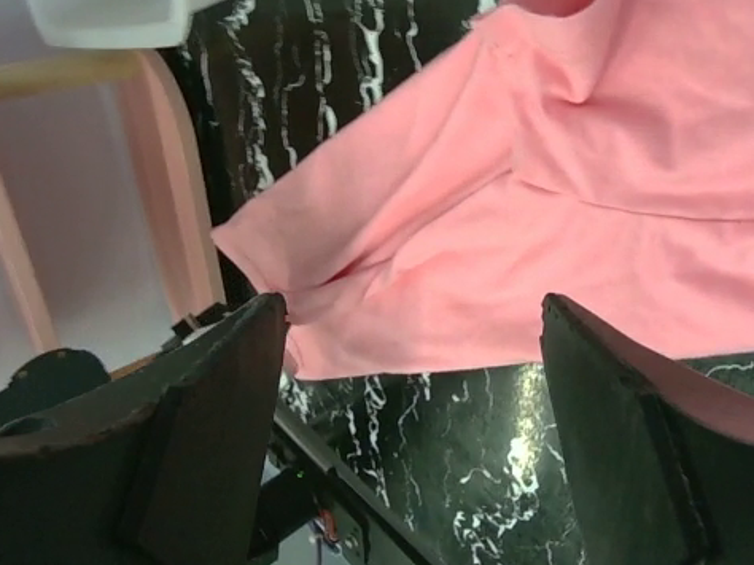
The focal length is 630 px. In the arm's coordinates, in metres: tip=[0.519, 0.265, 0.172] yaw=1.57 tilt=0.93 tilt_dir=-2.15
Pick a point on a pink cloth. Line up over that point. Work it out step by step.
Pink cloth: pixel (670, 140)
Where the gripper would land: (691, 168)
Offset right in the image ≈ -0.010 m
Offset up in the image ≈ 0.009 m
Image right, in the arm's axes = (cos(yaw), sin(yaw)) = (cos(1.57), sin(1.57)) = (0.001, 1.000)
Image up, in the arm's axes = (-sin(yaw), cos(yaw)) = (-1.000, 0.001)
Move = offset right · image right + offset up · image up = -0.010 · (0.001, 1.000) + 0.009 · (-1.000, 0.001) = (-0.009, -0.010) m
Target = tip + move = (0.519, 0.265) + (-0.009, -0.010) = (0.510, 0.255) m
Length of the move = √((-0.009)² + (-0.010)²) = 0.013 m
Lined up already (within 0.02 m)? 0.013 < 0.02, so yes
